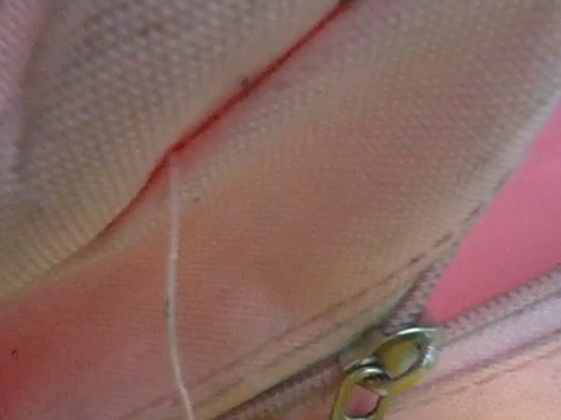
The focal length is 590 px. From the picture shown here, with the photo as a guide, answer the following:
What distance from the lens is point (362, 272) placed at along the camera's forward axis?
0.235ft

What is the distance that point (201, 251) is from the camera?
0.073m

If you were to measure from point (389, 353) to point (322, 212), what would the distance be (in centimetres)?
2.1

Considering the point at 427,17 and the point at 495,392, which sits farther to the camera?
the point at 495,392

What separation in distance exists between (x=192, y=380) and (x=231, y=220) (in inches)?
0.92

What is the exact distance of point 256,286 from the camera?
7.5 cm

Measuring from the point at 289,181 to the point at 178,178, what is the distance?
13 millimetres

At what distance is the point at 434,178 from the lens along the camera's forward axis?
0.213 ft

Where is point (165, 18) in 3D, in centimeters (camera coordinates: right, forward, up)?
(-1.0, 5.2, 1.6)

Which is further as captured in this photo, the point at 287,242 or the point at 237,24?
the point at 287,242

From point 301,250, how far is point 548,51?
35mm

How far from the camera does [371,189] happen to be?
0.221ft

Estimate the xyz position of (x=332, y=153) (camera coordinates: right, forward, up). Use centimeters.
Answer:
(0.6, 6.6, 0.6)

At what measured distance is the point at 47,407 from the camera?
0.282 ft

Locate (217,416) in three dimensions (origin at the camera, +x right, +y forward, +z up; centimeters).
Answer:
(-0.9, 8.3, -2.9)

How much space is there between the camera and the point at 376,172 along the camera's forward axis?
0.217ft

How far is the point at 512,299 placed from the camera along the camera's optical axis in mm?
78

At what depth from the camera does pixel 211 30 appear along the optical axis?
0.052 metres
